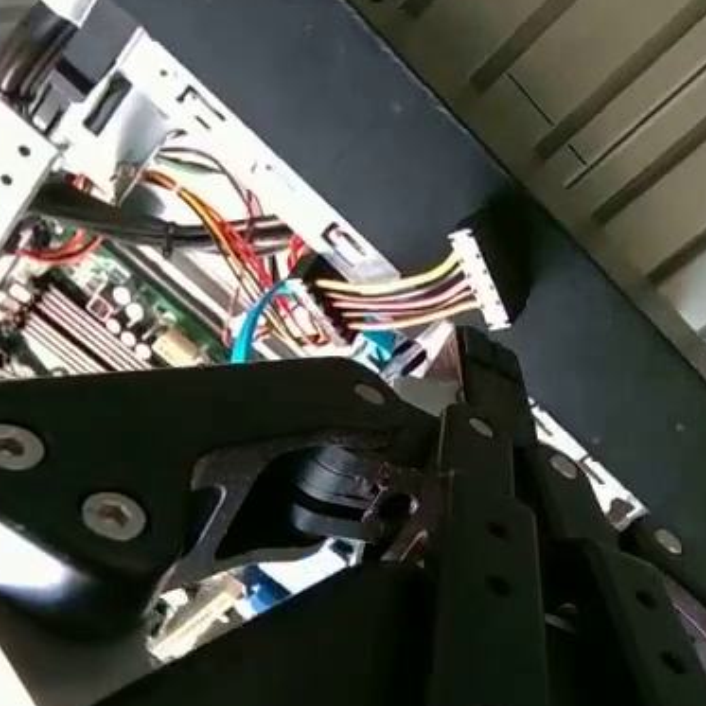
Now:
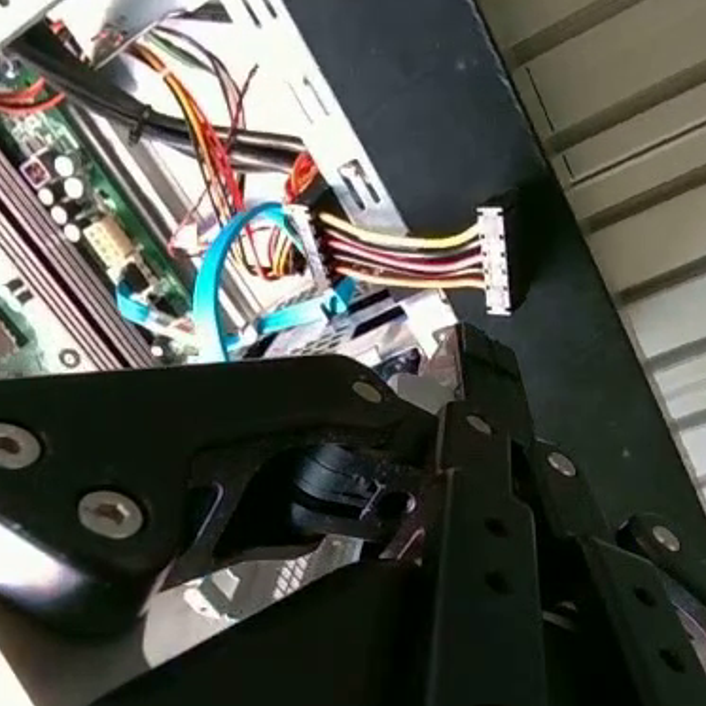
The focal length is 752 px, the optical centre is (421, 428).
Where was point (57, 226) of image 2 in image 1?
[129, 348]
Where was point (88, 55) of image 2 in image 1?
[111, 195]
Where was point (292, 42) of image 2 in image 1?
[246, 136]
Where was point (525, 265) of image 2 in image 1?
[513, 276]
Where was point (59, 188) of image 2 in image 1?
[123, 315]
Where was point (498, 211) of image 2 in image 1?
[468, 232]
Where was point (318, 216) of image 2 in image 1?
[315, 284]
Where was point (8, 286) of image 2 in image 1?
hidden
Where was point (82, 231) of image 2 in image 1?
[151, 347]
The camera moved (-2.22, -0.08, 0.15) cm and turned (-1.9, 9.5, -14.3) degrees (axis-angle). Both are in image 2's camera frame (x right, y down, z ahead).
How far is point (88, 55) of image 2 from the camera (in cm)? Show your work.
Match in image 1: (111, 195)
Lens distortion: small
Without the rotation = (111, 195) rotated by (1.9, -9.5, 14.3) degrees = (29, 54)
Shift in x = 29 - 88 = -59 px
Pixels from centre = 29 - 421 = -392 px
Depth = (focal length * move right - pixels from centre * move ahead) / shift = (752 * (-2.22) - (-392) * 0.15) / (-59) = (-1669.44 - (-58.8)) / (-59) = -1610.64 / (-59) = 27.3 cm
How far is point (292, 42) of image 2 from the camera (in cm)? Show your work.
Match in image 1: (246, 136)
Lens distortion: small
Without the rotation = (246, 136) rotated by (1.9, -9.5, 14.3) degrees = (193, 40)
Shift in x = 193 - 292 = -99 px
Pixels from centre = 193 - 421 = -228 px
Depth = (focal length * move right - pixels from centre * move ahead) / shift = (752 * (-2.22) - (-228) * 0.15) / (-99) = (-1669.44 - (-34.2)) / (-99) = -1635.24 / (-99) = 16.5 cm
